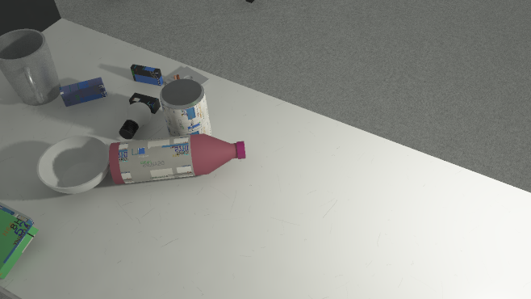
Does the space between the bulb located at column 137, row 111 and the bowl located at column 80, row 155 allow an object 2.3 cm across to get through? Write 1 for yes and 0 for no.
1

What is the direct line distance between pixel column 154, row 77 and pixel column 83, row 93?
13.5 cm.

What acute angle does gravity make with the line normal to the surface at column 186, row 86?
0°.

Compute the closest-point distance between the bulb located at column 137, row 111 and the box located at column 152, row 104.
0.6 cm.

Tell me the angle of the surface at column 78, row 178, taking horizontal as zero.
0°.

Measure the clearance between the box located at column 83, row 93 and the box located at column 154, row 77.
5.7 cm.

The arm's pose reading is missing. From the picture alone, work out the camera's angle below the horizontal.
48°.

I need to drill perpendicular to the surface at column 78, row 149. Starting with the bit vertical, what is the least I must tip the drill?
57°.

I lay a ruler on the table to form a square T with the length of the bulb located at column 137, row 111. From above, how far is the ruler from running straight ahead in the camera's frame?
73°.

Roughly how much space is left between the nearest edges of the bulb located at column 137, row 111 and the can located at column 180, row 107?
4.6 cm.

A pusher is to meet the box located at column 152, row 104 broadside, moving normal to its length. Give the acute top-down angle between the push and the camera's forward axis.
22°.

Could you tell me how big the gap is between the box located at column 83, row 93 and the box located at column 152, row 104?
6.1 cm.

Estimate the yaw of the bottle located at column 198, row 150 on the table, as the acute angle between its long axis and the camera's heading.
87°.

